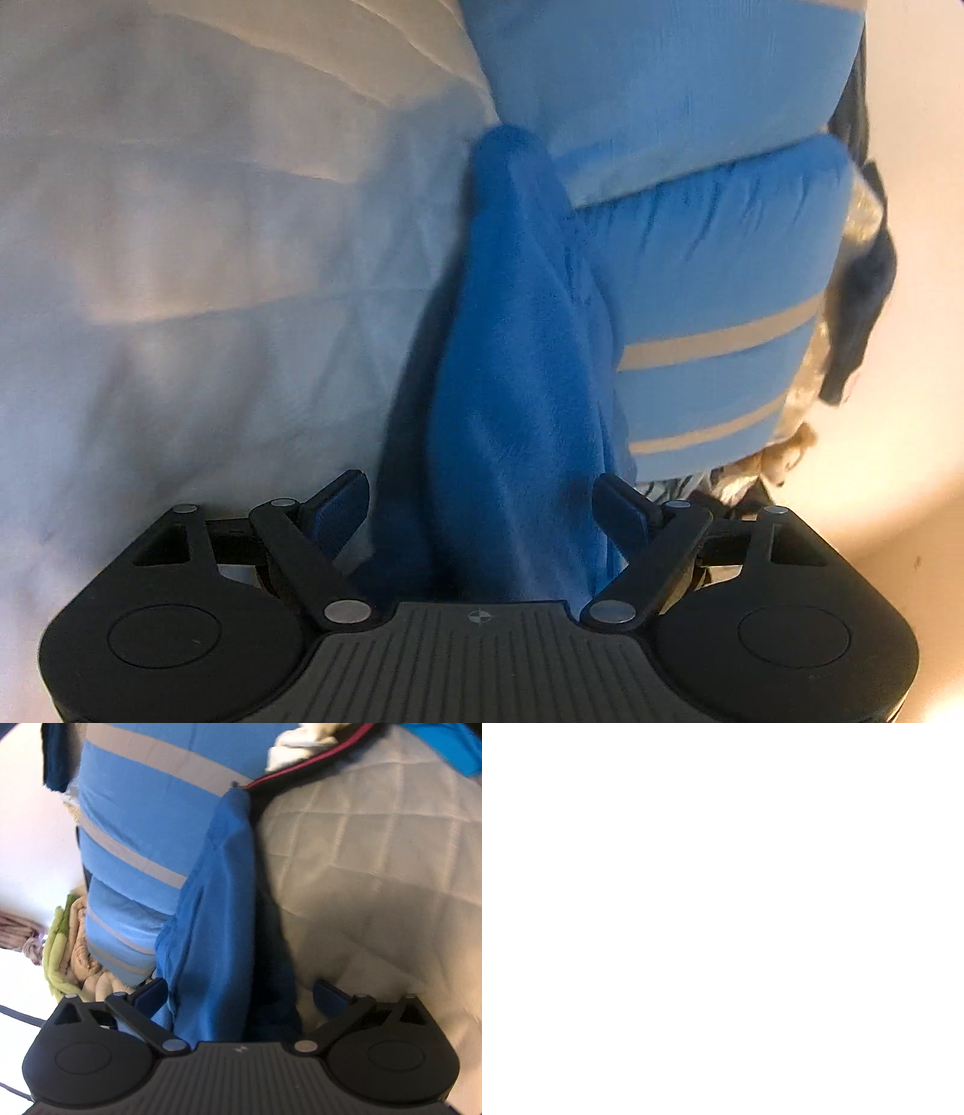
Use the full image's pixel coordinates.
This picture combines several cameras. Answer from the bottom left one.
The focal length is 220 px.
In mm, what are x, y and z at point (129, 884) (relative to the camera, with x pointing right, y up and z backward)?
(-248, 94, -455)

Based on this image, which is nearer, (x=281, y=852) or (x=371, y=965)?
(x=371, y=965)

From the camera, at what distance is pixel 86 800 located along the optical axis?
0.933 ft

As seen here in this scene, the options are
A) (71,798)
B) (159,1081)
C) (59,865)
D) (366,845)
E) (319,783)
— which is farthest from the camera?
(59,865)

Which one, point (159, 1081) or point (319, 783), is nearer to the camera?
point (159, 1081)

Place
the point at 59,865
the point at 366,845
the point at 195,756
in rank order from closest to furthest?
the point at 366,845, the point at 195,756, the point at 59,865

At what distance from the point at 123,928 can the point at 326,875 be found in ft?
2.011

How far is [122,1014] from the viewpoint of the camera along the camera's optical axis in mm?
69

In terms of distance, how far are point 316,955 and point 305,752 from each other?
0.551ft

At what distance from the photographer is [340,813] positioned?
0.145 metres

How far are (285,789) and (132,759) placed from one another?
0.666 ft

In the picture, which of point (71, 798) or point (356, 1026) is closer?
point (356, 1026)

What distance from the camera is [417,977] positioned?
8.4cm

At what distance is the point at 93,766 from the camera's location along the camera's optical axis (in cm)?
22.3

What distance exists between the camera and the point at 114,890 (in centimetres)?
53.2

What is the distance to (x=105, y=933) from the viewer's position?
674mm

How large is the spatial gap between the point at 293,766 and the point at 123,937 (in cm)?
66.6

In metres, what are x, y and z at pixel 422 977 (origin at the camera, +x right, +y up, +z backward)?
(0.092, -0.026, -0.082)

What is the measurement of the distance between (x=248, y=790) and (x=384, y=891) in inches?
7.34

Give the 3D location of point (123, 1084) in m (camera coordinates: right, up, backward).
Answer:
(-0.026, -0.036, -0.037)

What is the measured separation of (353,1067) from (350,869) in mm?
128

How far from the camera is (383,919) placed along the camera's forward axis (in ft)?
0.360

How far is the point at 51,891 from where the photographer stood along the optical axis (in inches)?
38.75
